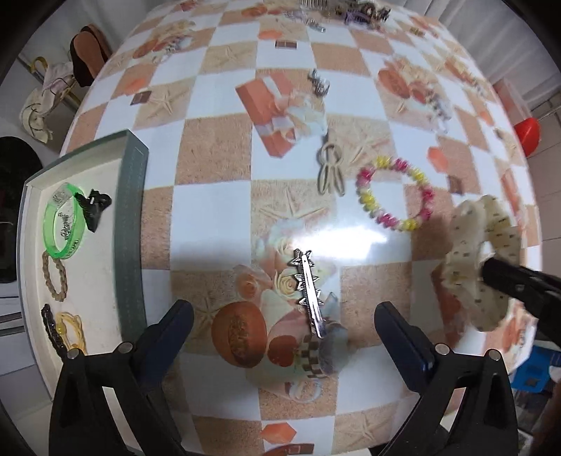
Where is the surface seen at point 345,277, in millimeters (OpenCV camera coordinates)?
(46, 28, 152)

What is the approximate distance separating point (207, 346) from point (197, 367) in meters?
0.02

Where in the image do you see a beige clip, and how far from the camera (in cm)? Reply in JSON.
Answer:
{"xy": [330, 172], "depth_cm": 16.0}

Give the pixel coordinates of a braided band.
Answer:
(54, 277)

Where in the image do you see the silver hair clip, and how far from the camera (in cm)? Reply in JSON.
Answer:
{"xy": [309, 293], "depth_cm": 14.9}

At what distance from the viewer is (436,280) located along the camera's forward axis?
15.4cm

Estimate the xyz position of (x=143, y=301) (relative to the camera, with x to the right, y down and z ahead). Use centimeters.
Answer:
(-11.2, 5.0, 14.3)

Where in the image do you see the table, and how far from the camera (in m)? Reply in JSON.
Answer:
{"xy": [224, 147], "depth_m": 0.159}

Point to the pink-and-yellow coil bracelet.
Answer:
(394, 195)

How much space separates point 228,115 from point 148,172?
8.6cm

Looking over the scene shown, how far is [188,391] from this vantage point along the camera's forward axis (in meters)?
0.14

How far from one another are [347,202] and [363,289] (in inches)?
2.63

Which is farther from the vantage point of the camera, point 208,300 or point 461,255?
point 208,300

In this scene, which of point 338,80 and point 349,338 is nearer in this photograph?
point 349,338

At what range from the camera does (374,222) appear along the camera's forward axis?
157 mm

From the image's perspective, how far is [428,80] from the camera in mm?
182

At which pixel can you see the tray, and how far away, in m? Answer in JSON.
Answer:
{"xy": [132, 225], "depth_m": 0.135}

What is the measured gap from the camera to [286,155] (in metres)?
0.16

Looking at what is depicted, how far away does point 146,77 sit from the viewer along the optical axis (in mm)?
165

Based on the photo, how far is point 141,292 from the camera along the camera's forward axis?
141mm

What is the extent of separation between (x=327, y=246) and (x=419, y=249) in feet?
0.27

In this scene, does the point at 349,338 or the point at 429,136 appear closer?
the point at 349,338

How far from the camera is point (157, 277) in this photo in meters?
0.15
